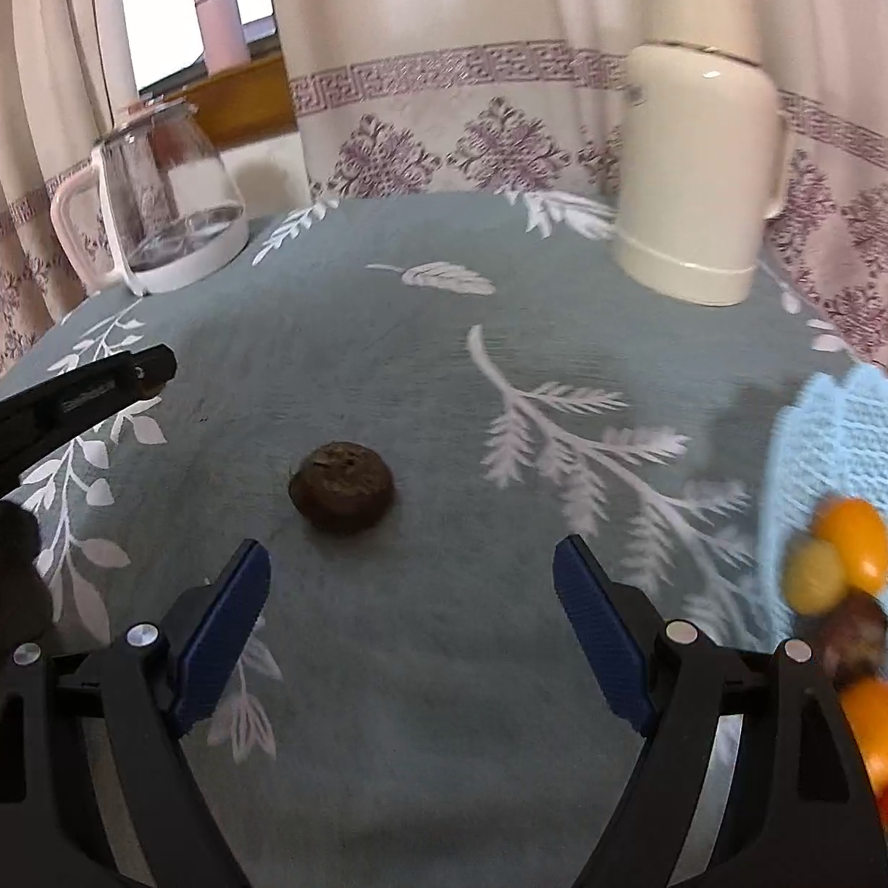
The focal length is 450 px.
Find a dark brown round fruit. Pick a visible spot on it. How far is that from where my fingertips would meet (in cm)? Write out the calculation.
Where the fingertips would meet: at (415, 546), depth ≈ 12.9 cm
Dark brown round fruit: at (341, 487), depth ≈ 16.8 cm
Ahead = object depth - fingertip depth = 16.8 - 12.9 = 3.9 cm
Right of the fingertips ≈ -2.8 cm
Down from the fingertips ≈ -1.2 cm
Total distance = √(ahead² + right² + down²) = √(3.9² + (-2.8)² + (-1.2)²) = 4.9 cm
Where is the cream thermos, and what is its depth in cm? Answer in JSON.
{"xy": [697, 141], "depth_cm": 19.7}
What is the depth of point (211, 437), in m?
0.227
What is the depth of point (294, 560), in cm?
16.8
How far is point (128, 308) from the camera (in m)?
0.383
